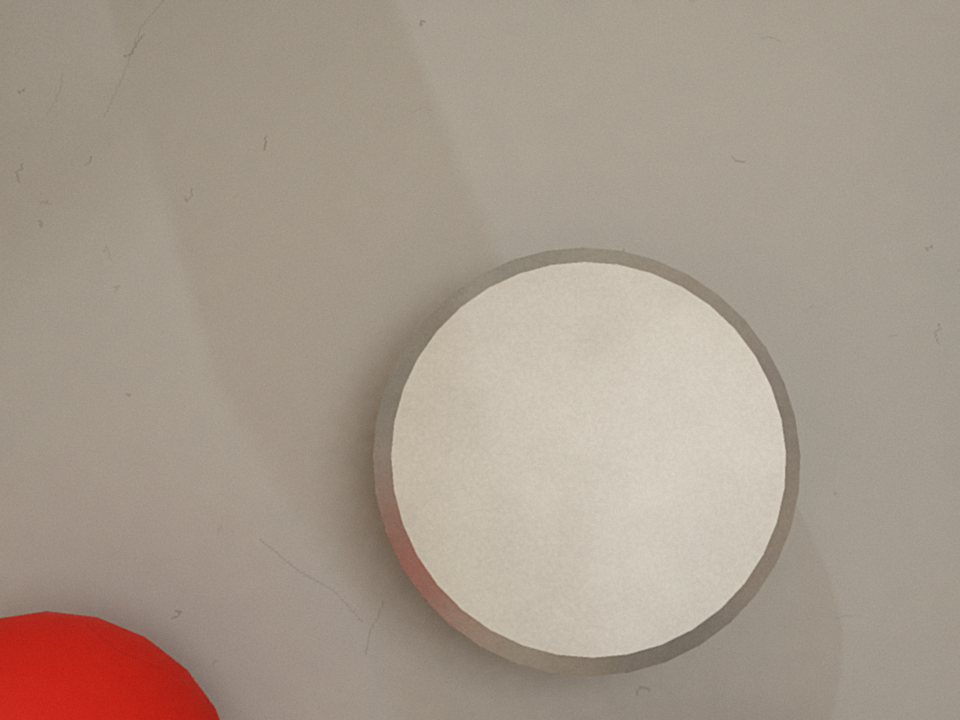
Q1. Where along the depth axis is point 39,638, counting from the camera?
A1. 7.6 in

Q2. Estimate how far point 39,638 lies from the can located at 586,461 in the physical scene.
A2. 4.1 in

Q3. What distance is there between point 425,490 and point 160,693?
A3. 2.4 in

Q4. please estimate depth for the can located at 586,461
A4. 8.3 in

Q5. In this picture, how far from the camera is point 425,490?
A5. 8.3 in

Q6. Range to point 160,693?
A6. 7.7 in

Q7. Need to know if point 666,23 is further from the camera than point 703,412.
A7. yes

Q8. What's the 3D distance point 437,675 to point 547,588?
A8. 1.8 in

